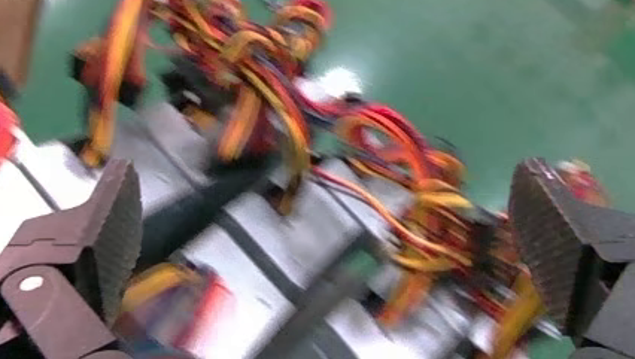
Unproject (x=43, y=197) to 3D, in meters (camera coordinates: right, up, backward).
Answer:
(-0.149, -0.010, -0.345)

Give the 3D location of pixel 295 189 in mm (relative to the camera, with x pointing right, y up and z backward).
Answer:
(-15, -6, -426)

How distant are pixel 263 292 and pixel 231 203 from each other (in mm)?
85

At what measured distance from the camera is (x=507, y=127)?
3130 millimetres

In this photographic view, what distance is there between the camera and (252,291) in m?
0.380

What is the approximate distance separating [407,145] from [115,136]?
183 millimetres

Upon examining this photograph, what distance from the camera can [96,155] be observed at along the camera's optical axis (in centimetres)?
37.4

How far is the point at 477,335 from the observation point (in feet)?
1.462

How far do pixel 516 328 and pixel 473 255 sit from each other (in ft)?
0.199

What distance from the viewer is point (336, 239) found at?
1.422ft

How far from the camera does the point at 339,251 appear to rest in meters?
0.429

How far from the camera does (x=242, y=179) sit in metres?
0.429

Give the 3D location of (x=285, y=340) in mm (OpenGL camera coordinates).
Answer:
(-19, -93, -379)

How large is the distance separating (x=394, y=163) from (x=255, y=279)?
0.128 meters

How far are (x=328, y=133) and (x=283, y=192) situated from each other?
0.069 metres

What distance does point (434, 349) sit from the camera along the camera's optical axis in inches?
16.78

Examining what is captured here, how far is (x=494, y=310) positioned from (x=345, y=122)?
0.161m

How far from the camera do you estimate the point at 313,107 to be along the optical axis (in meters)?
0.473
